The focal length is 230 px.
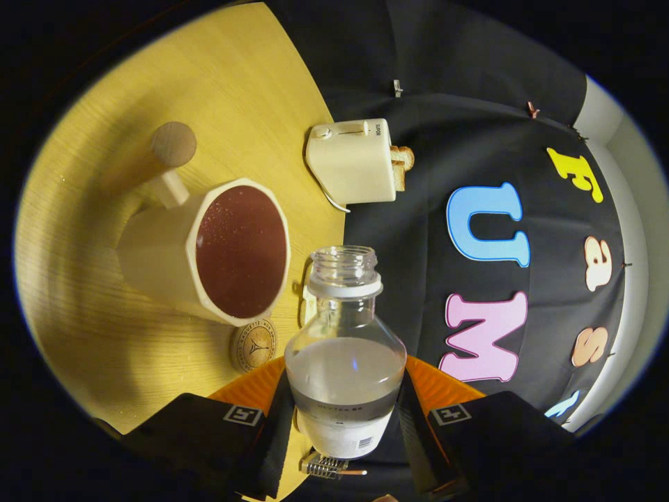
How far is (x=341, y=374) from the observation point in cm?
8.3

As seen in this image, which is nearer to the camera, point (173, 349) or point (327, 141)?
point (173, 349)

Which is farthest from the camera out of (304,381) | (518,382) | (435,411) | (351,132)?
(518,382)

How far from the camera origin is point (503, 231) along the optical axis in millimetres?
604

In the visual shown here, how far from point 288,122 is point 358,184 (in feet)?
0.668

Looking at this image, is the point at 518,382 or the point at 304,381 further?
the point at 518,382

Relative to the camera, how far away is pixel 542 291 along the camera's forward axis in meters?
0.518

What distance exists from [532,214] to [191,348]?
0.968m

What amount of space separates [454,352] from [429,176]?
674 mm

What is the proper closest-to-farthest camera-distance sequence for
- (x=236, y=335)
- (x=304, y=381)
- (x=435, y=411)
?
(x=435, y=411), (x=304, y=381), (x=236, y=335)

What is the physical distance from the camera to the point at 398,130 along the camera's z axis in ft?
2.610

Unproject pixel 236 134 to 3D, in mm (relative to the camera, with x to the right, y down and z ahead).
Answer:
(-119, -160, 222)

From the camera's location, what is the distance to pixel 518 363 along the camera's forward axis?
48.4cm

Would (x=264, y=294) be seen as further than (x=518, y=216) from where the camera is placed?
No

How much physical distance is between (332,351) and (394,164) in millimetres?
421

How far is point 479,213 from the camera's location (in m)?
0.640

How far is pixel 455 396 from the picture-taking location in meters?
0.069

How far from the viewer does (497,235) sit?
60.8cm

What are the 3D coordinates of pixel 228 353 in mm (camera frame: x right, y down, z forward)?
(-111, 118, 194)

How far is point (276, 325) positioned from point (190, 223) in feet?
0.879

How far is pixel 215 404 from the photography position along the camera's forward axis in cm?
6.2

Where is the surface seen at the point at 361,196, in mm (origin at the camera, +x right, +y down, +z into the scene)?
(59, -142, 498)

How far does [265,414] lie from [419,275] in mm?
651
